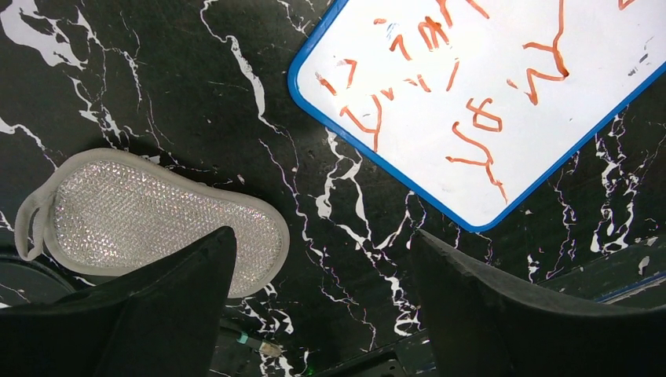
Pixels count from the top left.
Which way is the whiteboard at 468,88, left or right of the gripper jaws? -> right
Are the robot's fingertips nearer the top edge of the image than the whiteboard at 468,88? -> no
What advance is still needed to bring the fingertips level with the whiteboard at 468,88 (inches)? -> 4.5
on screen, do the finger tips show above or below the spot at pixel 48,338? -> above
